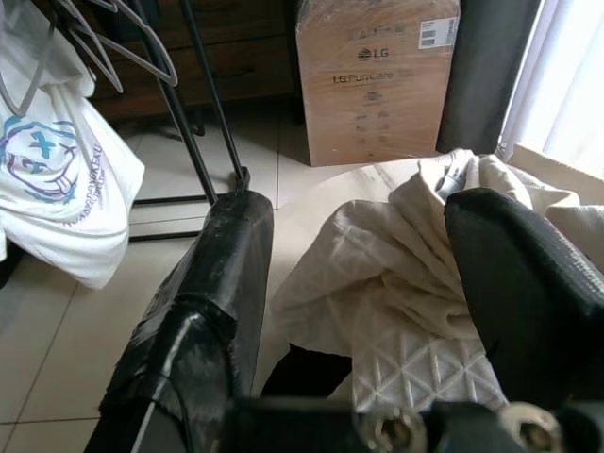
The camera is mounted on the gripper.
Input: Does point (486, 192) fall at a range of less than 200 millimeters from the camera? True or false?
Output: True.
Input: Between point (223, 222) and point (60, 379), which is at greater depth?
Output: Point (60, 379).
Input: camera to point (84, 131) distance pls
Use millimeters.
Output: Approx. 871 millimeters.
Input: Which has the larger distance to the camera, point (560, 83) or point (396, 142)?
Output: Point (396, 142).
